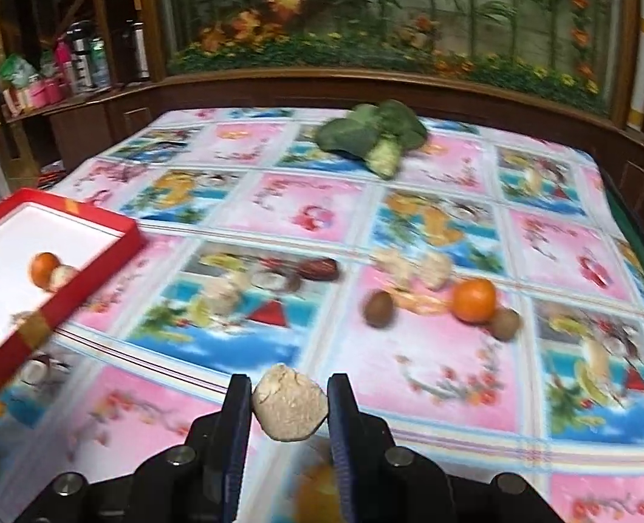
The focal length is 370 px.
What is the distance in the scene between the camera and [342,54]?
3.922 feet

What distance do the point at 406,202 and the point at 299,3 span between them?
43.14 inches

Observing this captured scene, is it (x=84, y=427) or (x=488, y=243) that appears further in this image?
(x=488, y=243)

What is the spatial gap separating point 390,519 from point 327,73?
1.29m

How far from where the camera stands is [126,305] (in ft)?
0.87

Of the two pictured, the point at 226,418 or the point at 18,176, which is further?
the point at 18,176

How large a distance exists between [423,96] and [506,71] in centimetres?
33.1

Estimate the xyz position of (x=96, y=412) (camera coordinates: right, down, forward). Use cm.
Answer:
(-14.0, 9.3, 18.8)

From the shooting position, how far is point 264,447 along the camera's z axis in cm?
18.0

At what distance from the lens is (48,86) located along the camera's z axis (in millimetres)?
1342

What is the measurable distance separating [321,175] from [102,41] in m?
1.50

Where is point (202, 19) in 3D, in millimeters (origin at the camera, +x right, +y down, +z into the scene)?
(-444, -984, 1216)

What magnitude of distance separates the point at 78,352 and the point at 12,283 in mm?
141

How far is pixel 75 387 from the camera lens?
0.659 feet

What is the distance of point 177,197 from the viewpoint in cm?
40.8

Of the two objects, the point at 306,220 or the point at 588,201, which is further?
the point at 588,201

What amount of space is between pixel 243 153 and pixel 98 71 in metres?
1.48

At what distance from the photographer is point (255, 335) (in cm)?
24.4

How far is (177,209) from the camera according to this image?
38.3cm

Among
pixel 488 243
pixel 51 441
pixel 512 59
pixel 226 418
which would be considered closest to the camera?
pixel 226 418

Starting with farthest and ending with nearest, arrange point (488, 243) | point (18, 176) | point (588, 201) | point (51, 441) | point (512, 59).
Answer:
point (18, 176) > point (512, 59) > point (588, 201) > point (488, 243) > point (51, 441)

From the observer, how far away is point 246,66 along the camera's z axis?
4.118 feet

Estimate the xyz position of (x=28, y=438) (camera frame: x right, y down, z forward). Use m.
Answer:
(-0.187, 0.111, 0.164)
